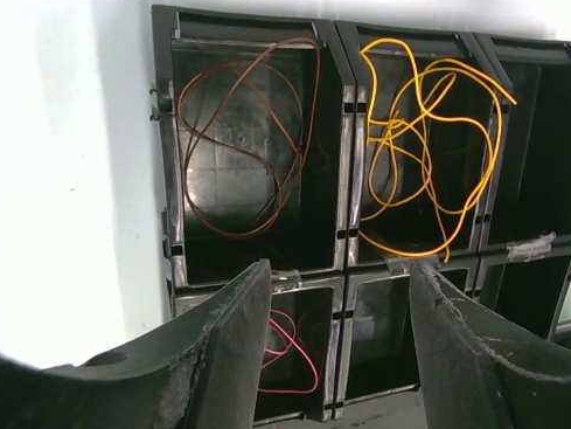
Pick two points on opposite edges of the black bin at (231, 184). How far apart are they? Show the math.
Real span ≈ 11.8 cm
Edges: (163, 148), (351, 145)
Apparent span = √((351 − 163)² + (148 − 145)²) = 188 px
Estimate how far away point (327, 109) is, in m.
0.322
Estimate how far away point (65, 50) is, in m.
0.294
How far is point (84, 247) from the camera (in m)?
0.337
